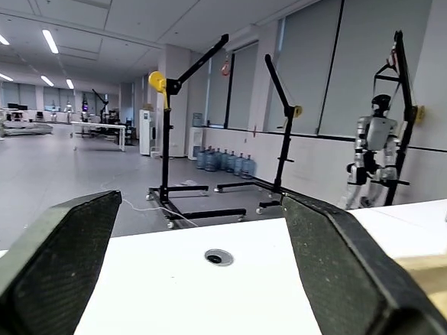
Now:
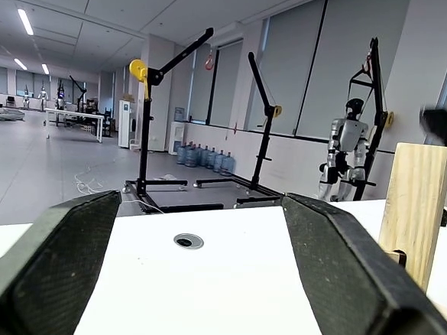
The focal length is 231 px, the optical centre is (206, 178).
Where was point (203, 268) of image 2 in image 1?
[236, 286]
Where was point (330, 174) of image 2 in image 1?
[359, 174]
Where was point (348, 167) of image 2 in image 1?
[378, 167]
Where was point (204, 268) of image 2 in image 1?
[237, 286]
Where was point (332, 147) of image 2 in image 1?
[359, 146]
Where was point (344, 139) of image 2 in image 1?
[371, 137]
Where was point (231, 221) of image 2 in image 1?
[259, 234]
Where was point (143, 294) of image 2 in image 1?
[181, 315]
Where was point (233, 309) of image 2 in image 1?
[270, 331]
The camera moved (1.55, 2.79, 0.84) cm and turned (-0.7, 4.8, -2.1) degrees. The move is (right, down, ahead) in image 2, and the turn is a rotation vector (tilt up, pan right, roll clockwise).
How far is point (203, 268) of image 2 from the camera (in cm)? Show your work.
Match in image 1: (236, 286)
Lens distortion: small
With the camera's turn undone = (236, 286) rotated by (0.7, -4.8, 2.1) degrees = (213, 283)
Parallax in y = 283 - 268 = 15 px
Pixels from centre = 283 - 178 = 105 px
Depth = (focal length * move down - pixels from centre * move ahead) / parallax = (231 * 2.79 - 105 * 0.84) / 15 = (644.49 - 88.2) / 15 = 556.29 / 15 = 37.1 cm
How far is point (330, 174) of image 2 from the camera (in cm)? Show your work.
Match in image 1: (359, 174)
Lens distortion: small
With the camera's turn undone = (359, 174) rotated by (0.7, -4.8, 2.1) degrees = (333, 176)
Parallax in x = 333 - 330 = 3 px, too small to triangulate
Depth ≈ 187.4 cm
